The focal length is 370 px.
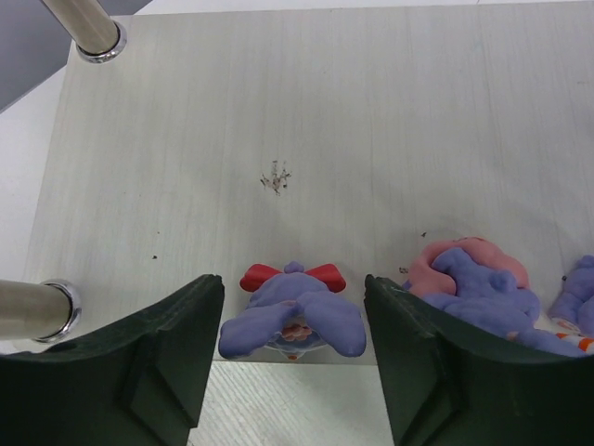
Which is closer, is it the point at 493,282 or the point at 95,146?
the point at 493,282

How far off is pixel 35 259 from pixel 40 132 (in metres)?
0.14

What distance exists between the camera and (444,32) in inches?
8.12

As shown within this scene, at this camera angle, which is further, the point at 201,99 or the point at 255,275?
the point at 201,99

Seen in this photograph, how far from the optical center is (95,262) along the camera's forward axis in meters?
0.18

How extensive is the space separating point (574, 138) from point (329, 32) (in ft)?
0.47

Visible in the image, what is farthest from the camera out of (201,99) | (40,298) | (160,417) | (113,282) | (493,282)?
(201,99)

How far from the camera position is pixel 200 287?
121mm

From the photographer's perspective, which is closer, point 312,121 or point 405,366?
point 405,366

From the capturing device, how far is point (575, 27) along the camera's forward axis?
7.95 inches

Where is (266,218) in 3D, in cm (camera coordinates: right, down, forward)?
(-1.4, -0.2, 18.5)

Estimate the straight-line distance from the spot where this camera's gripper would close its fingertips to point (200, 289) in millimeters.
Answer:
41

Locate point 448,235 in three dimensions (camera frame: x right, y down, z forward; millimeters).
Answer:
(75, 7, 178)

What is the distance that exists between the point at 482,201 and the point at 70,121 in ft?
0.75

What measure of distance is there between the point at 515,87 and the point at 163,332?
0.21 m

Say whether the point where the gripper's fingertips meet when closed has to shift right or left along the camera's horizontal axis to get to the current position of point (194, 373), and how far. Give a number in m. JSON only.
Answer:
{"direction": "left", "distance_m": 0.028}

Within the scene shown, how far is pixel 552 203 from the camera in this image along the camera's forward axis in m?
0.18

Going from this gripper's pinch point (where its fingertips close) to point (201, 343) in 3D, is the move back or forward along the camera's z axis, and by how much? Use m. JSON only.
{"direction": "back", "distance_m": 0.030}

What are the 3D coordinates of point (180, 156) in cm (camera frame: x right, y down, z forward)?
(-6.2, -3.5, 19.7)

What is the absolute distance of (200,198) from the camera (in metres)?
0.19

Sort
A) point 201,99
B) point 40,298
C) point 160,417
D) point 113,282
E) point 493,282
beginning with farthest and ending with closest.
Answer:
point 201,99, point 113,282, point 40,298, point 493,282, point 160,417

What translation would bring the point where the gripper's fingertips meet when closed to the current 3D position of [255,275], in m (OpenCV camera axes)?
(-0.014, 0.004, 0.004)

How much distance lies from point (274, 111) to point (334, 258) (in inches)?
3.41

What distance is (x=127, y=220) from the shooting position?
0.623ft

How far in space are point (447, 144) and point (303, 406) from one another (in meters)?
0.17

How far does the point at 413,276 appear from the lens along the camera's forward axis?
157 mm

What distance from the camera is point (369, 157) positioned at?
0.19 meters
